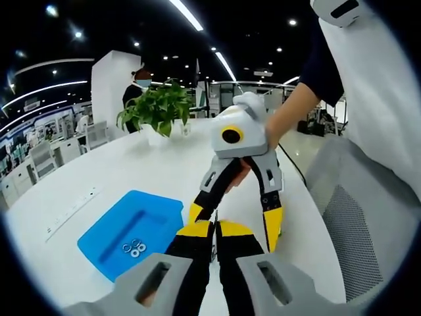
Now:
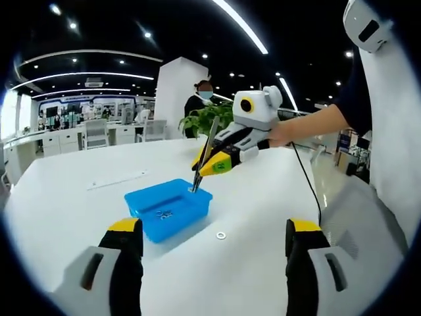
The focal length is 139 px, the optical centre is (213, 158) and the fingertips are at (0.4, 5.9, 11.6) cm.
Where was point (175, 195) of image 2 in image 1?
[134, 213]
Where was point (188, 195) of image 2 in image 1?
[149, 207]
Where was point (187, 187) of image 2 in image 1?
[147, 198]
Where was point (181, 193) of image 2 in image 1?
[140, 208]
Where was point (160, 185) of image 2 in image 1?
[113, 207]
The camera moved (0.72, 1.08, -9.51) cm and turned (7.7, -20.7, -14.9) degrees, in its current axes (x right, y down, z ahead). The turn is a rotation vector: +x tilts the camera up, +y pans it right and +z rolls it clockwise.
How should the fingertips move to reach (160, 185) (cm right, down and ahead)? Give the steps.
Same point in image 1: (113, 207)
Lens distortion: too large to triangulate
Depth by eye ≈ 31.9 cm
Right of the camera ≈ -13.1 cm
Down from the camera ≈ 6.6 cm
Offset = (right, down, depth) - fingertips = (-13.1, 6.6, 31.9) - (0.4, 5.9, 11.6) = (-13.5, 0.7, 20.3) cm
If I closed now, would that point be between the fingertips? no
